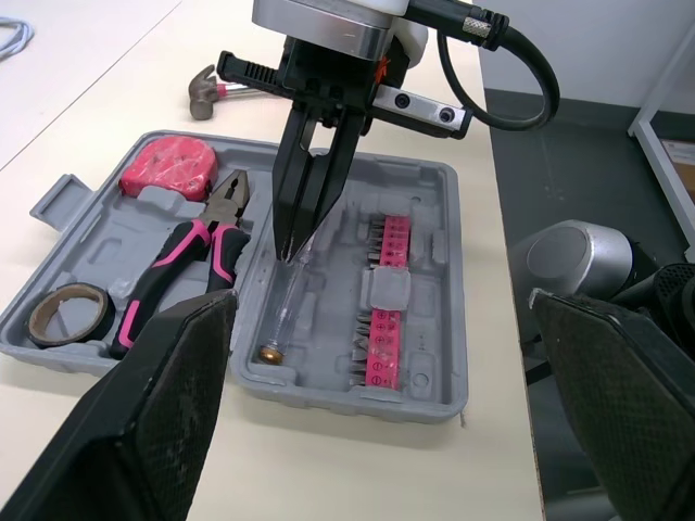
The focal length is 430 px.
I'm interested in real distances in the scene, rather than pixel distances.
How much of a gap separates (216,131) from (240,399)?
0.253 m

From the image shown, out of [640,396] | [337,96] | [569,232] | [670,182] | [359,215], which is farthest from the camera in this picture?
[670,182]

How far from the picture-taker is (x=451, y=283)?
9.78 inches

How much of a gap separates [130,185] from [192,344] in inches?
10.51

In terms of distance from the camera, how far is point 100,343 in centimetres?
22.3

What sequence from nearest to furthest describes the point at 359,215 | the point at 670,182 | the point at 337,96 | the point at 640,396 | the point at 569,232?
the point at 640,396 < the point at 337,96 < the point at 359,215 < the point at 569,232 < the point at 670,182

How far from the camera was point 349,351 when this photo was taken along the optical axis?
0.774ft

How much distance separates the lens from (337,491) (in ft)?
0.644

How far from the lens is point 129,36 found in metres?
0.497

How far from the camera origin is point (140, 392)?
6.0 cm

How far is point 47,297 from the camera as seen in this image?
23.7cm

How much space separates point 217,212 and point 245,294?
7.5 centimetres

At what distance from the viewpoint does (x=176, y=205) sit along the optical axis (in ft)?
0.952

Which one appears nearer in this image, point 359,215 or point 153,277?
point 153,277

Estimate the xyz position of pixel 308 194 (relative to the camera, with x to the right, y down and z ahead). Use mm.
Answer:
(-18, -30, 191)

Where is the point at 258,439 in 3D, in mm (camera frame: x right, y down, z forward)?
(-44, 87, 209)

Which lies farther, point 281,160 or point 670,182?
point 670,182

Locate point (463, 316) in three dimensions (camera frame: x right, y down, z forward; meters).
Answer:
(0.063, 0.030, 0.235)

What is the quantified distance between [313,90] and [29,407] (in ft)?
0.688

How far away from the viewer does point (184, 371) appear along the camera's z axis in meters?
0.070

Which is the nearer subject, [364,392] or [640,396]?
[640,396]

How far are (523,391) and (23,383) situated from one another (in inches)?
10.55

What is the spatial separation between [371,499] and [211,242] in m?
0.173
